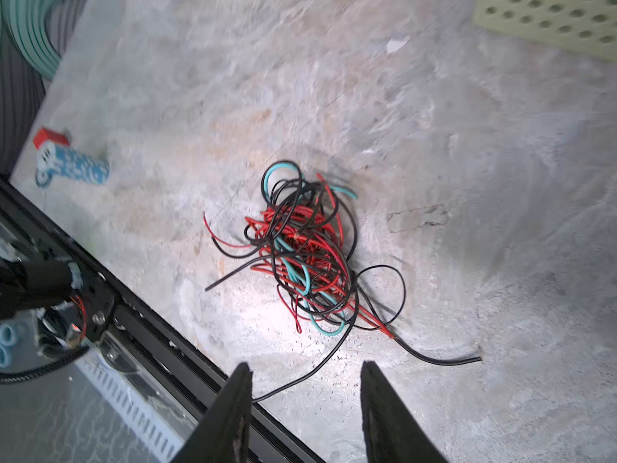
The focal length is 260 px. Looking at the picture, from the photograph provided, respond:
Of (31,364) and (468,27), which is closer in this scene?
(468,27)

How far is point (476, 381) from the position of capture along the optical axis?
0.762 feet

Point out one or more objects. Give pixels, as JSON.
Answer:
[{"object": "cables", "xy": [305, 257]}]

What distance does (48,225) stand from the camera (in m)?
0.42

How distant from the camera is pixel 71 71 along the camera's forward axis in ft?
1.46

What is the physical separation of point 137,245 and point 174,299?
9.7 cm

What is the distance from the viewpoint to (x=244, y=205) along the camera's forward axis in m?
0.32

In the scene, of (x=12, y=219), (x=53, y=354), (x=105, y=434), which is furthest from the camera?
(x=12, y=219)

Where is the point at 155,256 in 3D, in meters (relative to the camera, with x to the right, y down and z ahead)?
(-0.207, 0.032, 0.351)

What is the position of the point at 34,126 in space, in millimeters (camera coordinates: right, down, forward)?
(-498, -178, 462)

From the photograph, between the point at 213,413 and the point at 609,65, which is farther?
the point at 609,65

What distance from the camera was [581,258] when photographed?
0.22 meters

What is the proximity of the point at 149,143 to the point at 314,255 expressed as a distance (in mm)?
303

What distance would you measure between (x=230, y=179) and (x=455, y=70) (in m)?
0.27

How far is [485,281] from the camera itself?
23.7 cm

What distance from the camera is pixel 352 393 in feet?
0.86

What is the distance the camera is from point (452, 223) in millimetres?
249

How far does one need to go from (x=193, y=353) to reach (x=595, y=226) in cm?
41.6
